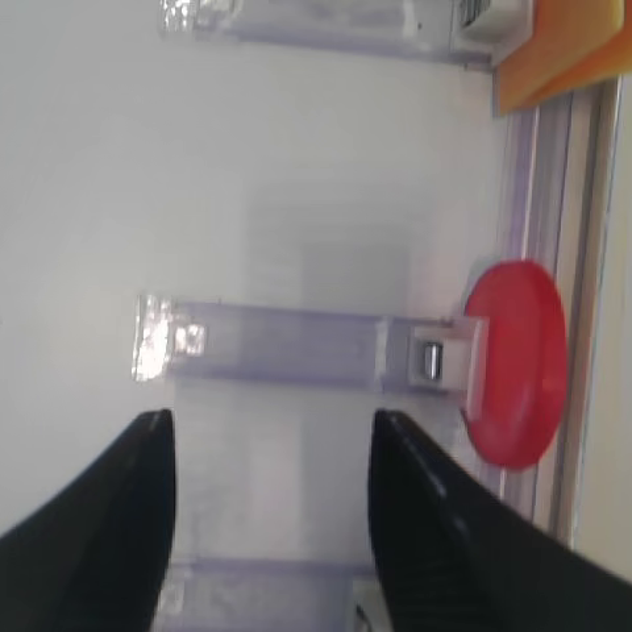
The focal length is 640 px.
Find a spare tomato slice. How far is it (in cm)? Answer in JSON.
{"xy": [515, 364], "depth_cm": 23.9}
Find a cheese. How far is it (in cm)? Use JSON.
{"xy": [565, 48], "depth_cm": 23.6}
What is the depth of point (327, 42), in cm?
29.6
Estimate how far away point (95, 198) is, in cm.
29.1
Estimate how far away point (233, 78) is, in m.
0.294
